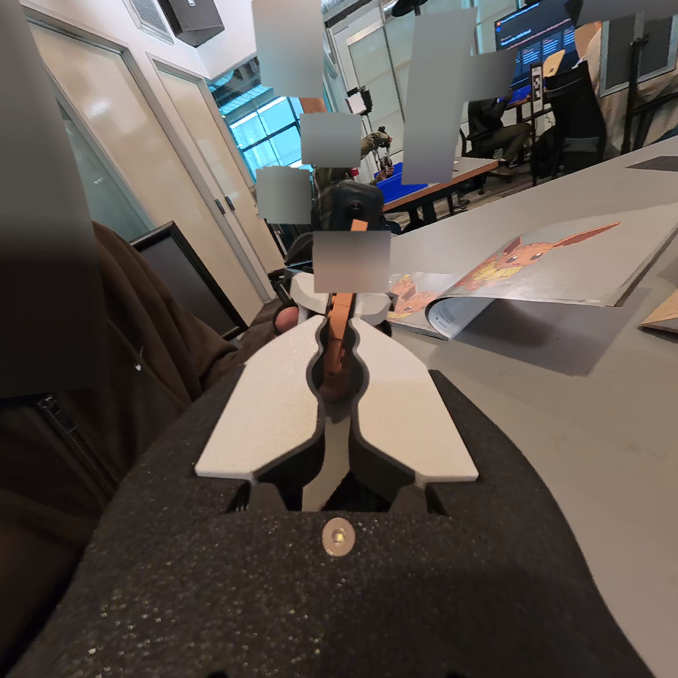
| the spot at pixel <408, 483> depth from viewpoint | 6.5 centimeters. |
| closer to viewer the spot at pixel <235, 121> vs the spot at pixel <484, 237> | The spot at pixel <484, 237>. |
| distance from camera to the spot at pixel <99, 462> | 23.8 centimeters. |
| less depth (the spot at pixel <420, 409> vs the spot at pixel <188, 398>) | The spot at pixel <420, 409>. |
| depth of the spot at pixel <669, 211> | 19.9 centimeters. |
